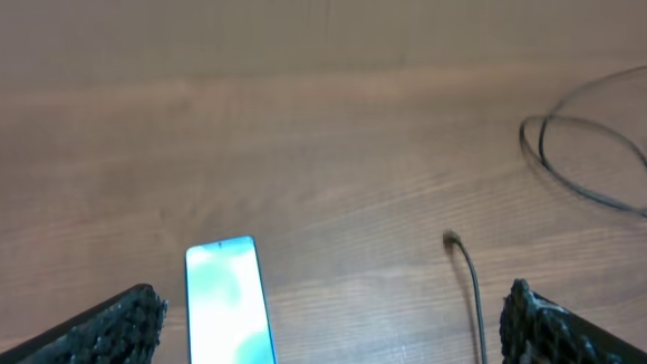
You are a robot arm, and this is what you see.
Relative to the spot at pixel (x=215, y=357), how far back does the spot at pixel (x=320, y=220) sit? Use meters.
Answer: 0.107 m
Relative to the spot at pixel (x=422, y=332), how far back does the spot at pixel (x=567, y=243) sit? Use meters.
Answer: 0.075 m
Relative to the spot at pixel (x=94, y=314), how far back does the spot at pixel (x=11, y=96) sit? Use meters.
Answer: 0.468 m
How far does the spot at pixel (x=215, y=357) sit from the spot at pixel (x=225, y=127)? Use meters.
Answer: 0.311 m
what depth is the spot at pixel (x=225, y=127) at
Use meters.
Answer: 0.530 m
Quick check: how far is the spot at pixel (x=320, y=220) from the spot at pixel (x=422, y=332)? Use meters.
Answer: 0.167 m
